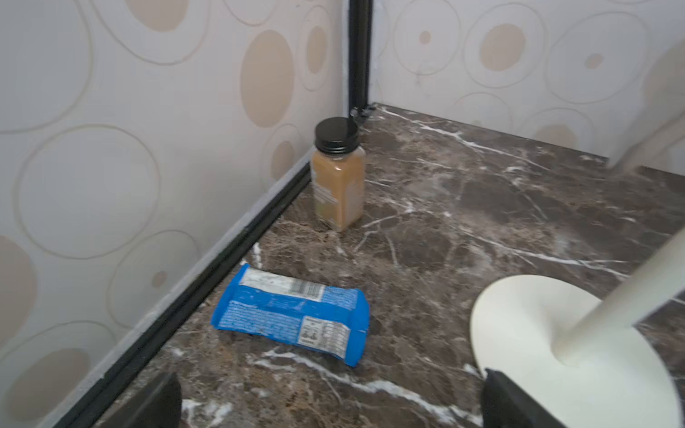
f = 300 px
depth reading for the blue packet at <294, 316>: 25.6 cm
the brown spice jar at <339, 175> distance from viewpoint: 28.4 cm
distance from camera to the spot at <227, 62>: 31.1 cm
